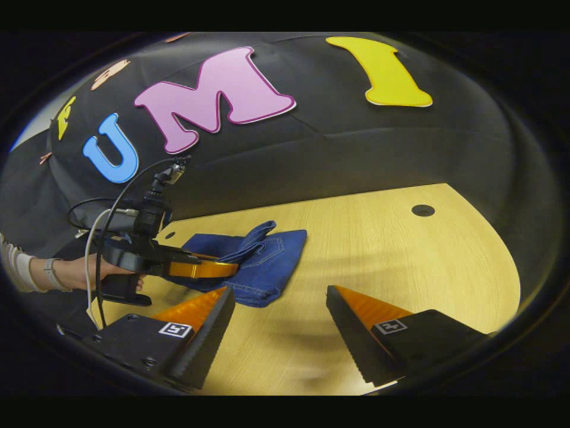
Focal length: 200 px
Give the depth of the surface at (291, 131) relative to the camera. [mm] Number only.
380
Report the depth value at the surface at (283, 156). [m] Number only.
0.439
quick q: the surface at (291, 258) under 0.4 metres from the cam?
yes
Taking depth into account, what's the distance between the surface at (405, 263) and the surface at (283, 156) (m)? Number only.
0.368
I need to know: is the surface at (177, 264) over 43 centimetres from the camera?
no
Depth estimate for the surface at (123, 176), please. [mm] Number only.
507
